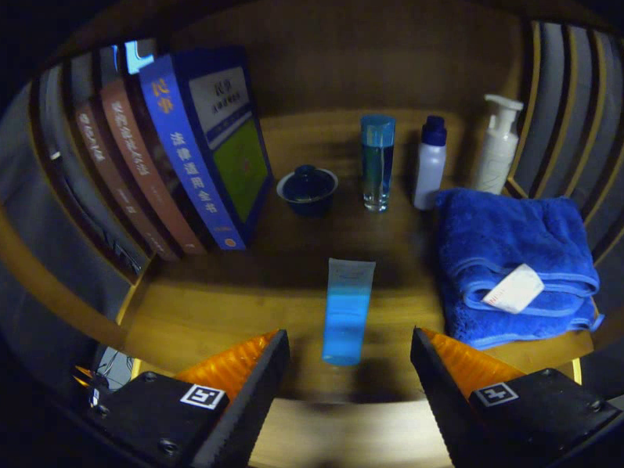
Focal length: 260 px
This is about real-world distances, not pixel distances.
* **the spot at (358, 71) to the spot at (474, 268) dist:** 306 mm
* **the spot at (388, 367) depth (from camera):** 187 mm
* **distance from the spot at (159, 155) to the spot at (388, 367):** 314 mm
* **farther target (the spot at (358, 71), the spot at (474, 268)):** The spot at (358, 71)
